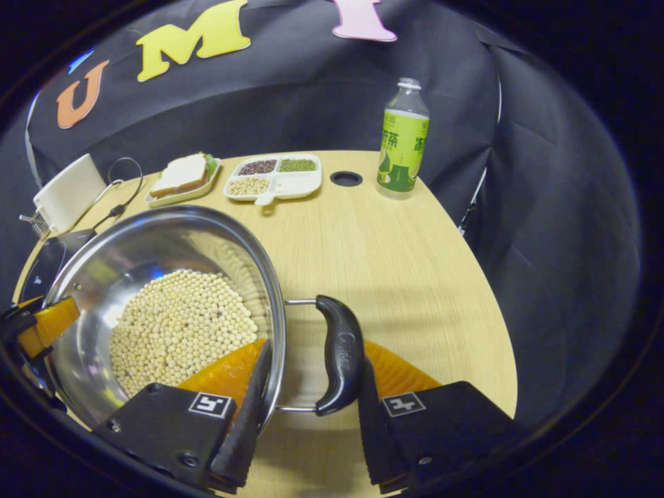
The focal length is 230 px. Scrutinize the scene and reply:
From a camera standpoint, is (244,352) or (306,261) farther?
(306,261)

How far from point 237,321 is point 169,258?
11.0 cm

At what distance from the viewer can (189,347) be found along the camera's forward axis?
0.148 metres

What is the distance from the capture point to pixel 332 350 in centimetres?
10.1

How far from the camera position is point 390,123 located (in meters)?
0.246

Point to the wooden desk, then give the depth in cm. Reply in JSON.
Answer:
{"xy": [387, 256], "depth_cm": 25.2}

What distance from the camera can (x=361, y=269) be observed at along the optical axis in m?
0.239

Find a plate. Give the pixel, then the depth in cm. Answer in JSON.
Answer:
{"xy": [181, 196], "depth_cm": 31.8}

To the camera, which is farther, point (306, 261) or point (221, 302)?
point (306, 261)

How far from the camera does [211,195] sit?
34.4 centimetres

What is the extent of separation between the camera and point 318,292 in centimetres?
21.7

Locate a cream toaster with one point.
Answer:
(68, 193)

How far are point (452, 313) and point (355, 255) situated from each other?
130 mm

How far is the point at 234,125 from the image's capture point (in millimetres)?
477

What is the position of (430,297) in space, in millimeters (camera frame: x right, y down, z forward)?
(104, 56, 213)

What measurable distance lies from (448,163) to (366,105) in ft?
1.097

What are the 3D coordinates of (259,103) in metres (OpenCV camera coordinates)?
(-0.172, -0.433, 0.442)

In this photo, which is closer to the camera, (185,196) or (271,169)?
(185,196)

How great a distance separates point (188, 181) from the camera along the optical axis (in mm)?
315

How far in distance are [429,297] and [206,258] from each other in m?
0.228

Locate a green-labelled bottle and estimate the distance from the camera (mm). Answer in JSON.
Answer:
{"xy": [402, 141], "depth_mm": 256}
